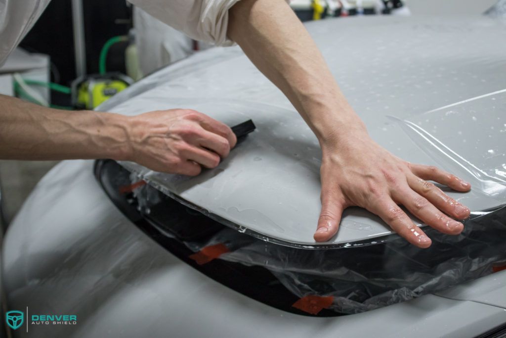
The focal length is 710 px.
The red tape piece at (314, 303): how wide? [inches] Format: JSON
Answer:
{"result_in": 0.9}
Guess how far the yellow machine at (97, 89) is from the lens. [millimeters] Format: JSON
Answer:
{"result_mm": 2570}
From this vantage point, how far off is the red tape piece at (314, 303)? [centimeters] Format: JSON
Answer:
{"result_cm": 86.3}
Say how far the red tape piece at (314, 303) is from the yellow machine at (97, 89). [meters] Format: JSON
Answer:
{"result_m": 1.879}
